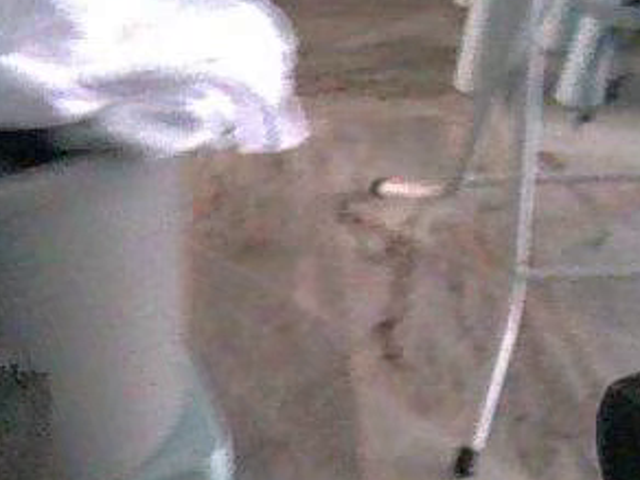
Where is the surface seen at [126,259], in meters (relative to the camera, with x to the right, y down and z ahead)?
(-0.105, 0.011, 0.486)

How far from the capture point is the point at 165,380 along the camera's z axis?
2.009ft

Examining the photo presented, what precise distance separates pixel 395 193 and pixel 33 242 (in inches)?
40.17

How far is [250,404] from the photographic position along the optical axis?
41.51 inches

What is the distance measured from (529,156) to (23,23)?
28.39 inches

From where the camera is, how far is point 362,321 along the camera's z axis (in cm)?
117.5

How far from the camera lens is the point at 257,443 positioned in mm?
1004

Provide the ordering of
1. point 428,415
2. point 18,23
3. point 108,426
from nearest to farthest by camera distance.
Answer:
1. point 18,23
2. point 108,426
3. point 428,415

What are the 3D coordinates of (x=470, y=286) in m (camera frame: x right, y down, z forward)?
(0.205, 0.064, 1.237)

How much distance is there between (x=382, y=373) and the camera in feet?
3.60

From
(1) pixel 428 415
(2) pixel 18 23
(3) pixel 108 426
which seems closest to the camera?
(2) pixel 18 23

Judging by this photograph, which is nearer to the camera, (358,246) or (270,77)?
(270,77)

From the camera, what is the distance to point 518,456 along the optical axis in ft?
3.26

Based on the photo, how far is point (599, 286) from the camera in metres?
1.24

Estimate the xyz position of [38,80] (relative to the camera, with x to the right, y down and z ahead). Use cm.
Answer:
(-11.8, -6.6, 38.1)

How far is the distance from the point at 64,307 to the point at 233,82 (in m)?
0.15

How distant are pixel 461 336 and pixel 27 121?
842mm

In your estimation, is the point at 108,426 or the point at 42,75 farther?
the point at 108,426

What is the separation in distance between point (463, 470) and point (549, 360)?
0.718ft

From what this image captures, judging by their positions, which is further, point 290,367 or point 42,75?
point 290,367

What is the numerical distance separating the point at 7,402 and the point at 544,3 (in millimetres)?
945

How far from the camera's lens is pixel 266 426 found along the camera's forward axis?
3.364 feet

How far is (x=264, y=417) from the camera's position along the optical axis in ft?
3.40
